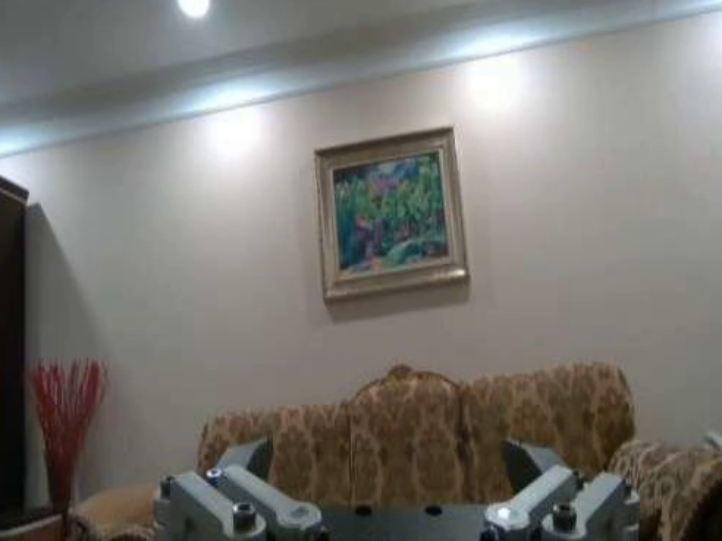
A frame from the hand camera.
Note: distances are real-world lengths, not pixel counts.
### How far is point x=418, y=98 away from point x=122, y=204? Spell it out.
One hundred eighty-three centimetres

### Between point x=408, y=249 and point x=352, y=398, how far is it? Spell it out.
Seventy-one centimetres

### closer to camera: point x=122, y=204 or point x=352, y=398?
Point x=352, y=398

### Can you tell how far point x=307, y=31 is from the camera? Spell it out.
Two hundred eighty centimetres

### Please tell me the depth of point x=694, y=192 as seen from the camera. Spell it out.
Two hundred fifty-four centimetres

### quick q: point x=418, y=98 under 200 centimetres from the cam? (yes/no)
No

